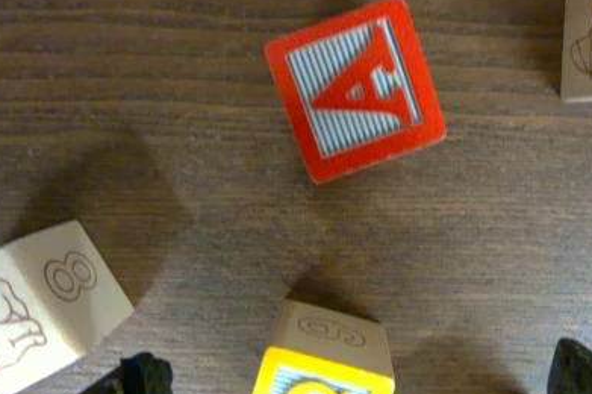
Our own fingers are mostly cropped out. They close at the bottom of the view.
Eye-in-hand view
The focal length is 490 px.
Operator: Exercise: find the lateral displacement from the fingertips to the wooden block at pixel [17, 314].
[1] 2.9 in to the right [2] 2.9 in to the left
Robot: 2
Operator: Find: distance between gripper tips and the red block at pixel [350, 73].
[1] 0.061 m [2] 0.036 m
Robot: 1
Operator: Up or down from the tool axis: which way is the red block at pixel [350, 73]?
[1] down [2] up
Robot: 2
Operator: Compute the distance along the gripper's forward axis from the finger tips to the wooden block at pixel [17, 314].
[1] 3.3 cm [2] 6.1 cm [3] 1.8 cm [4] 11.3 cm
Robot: 3
